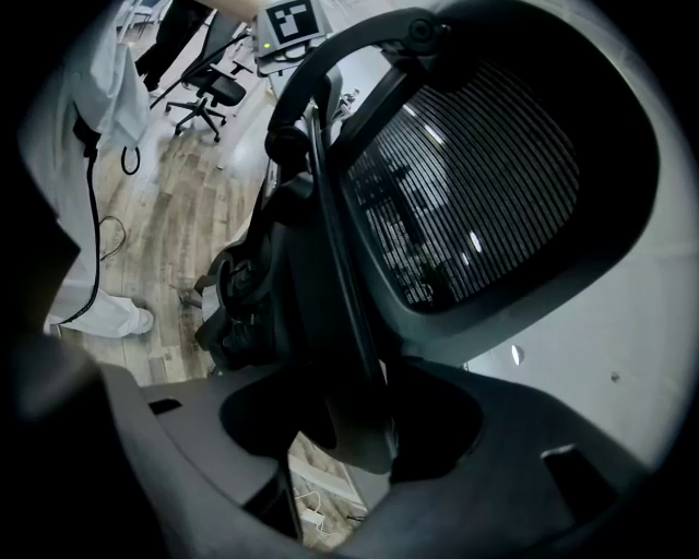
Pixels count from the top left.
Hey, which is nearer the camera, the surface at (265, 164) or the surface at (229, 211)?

The surface at (229, 211)

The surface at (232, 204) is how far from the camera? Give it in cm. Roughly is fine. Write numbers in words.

One hundred four centimetres

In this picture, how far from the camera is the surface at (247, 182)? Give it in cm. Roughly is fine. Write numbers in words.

One hundred twenty-one centimetres

